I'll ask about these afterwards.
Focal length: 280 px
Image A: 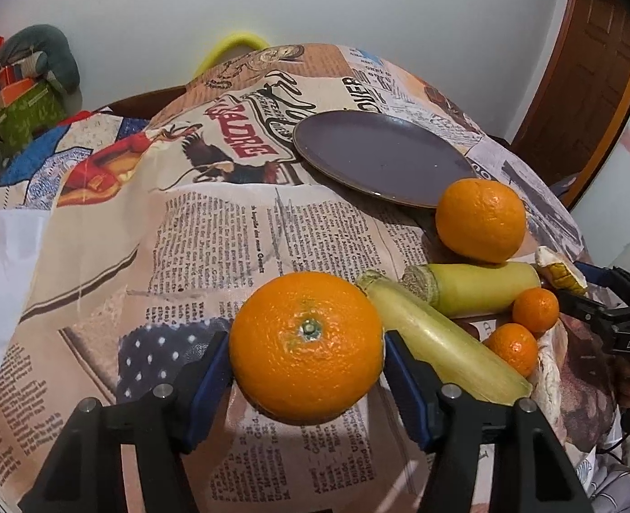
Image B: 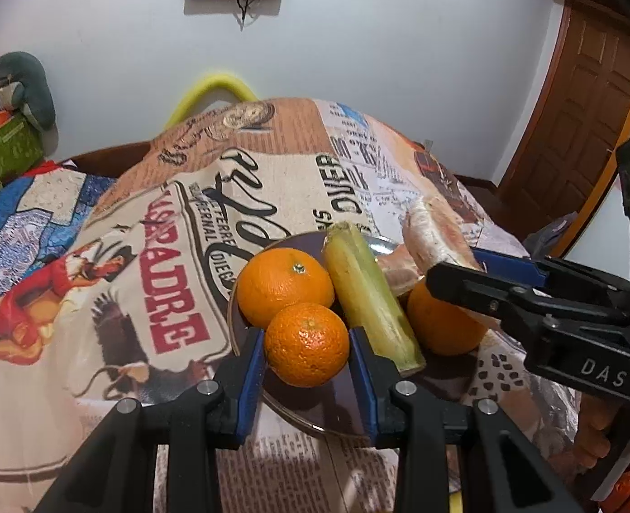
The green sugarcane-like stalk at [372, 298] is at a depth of 6.6 inches.
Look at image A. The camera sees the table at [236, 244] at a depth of 6.5 inches.
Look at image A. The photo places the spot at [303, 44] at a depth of 19.2 inches.
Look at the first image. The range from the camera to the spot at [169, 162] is 8.2 inches.
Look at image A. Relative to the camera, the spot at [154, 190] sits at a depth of 7.4 inches.
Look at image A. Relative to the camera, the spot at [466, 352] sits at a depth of 4.3 inches.
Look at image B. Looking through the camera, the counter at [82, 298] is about 6.2 inches away.
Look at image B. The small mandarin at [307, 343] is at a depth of 4.1 inches.
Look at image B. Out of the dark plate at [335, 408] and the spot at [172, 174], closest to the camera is the dark plate at [335, 408].
